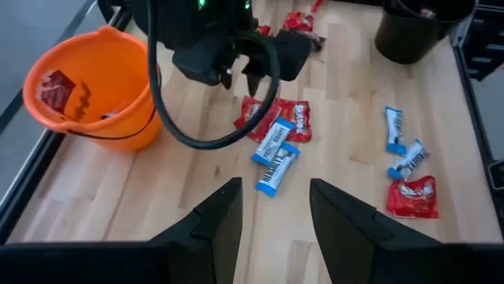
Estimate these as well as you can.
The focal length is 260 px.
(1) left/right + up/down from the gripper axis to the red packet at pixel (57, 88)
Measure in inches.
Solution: Left 11.6 inches, then up 0.2 inches.
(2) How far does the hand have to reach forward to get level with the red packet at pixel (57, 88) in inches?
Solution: About 10.8 inches.
